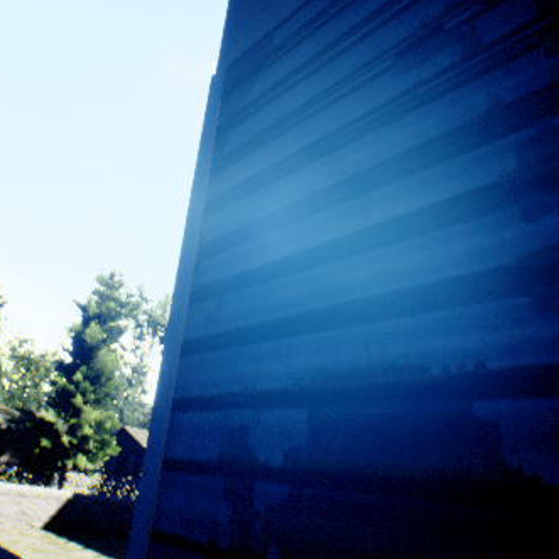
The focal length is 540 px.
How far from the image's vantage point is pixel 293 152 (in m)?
2.20

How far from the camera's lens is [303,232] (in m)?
1.99

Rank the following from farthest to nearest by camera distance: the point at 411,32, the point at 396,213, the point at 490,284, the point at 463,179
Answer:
the point at 411,32
the point at 396,213
the point at 463,179
the point at 490,284

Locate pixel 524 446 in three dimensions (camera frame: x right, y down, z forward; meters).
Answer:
(0.50, 0.33, 1.24)

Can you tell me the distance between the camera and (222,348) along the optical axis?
2164 mm

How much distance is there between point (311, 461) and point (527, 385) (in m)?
0.66

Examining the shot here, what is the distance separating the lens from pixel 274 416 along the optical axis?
6.00ft

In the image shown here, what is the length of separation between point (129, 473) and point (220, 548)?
65.8m

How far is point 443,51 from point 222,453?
1.54 m

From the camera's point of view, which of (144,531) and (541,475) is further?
(144,531)

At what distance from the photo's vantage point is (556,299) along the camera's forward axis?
126 centimetres

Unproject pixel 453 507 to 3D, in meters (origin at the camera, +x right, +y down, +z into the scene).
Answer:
(0.37, 0.49, 1.31)

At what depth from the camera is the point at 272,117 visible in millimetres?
2404

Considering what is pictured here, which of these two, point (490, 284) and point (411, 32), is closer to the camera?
point (490, 284)

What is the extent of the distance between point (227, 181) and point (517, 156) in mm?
1422

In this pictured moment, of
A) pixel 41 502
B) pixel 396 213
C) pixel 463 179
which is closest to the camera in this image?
pixel 463 179

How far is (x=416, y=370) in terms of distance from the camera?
148 centimetres

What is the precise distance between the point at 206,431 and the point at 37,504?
43.7ft

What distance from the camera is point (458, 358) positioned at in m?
1.40

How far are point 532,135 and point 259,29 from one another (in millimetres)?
1861

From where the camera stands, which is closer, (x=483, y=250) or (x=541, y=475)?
(x=541, y=475)

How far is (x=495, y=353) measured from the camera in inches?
52.5

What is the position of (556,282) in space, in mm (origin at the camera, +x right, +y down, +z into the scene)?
(602, -2, 1271)
